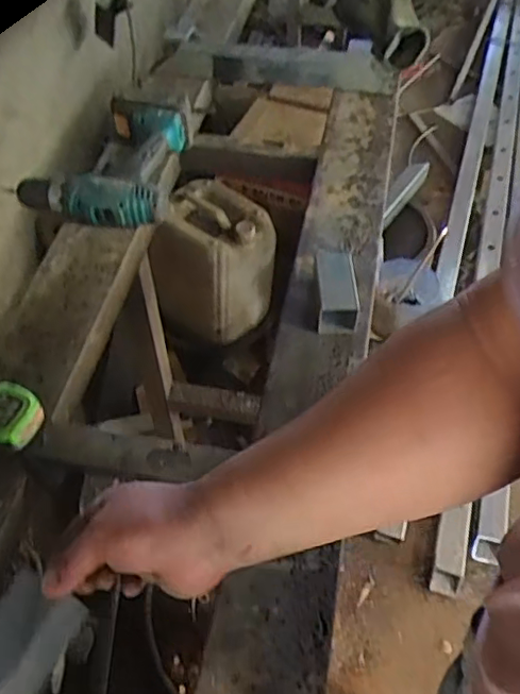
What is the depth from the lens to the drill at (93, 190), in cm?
81.7
